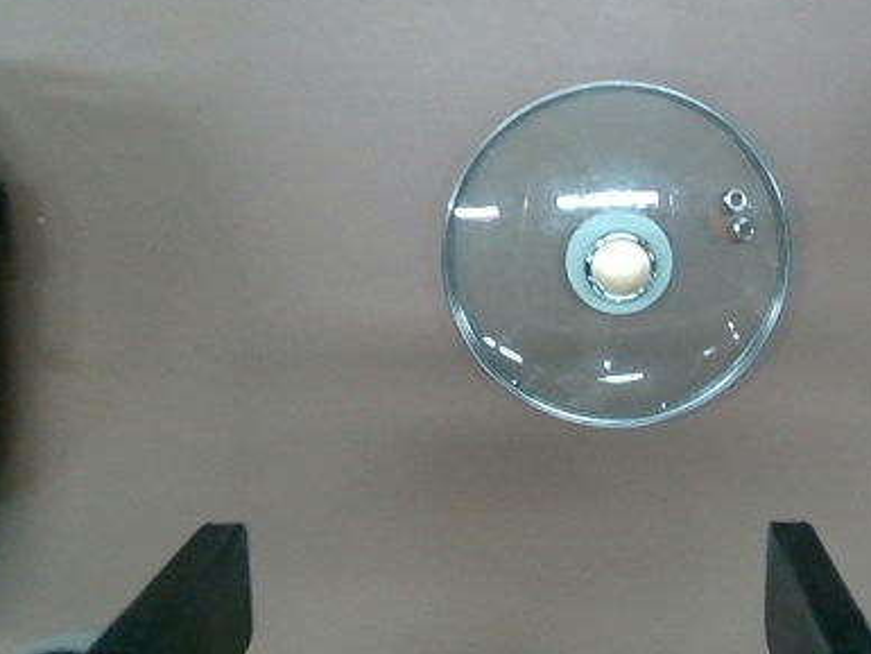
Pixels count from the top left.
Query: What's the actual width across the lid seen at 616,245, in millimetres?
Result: 238 mm
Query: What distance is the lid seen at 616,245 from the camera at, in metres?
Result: 0.577 m
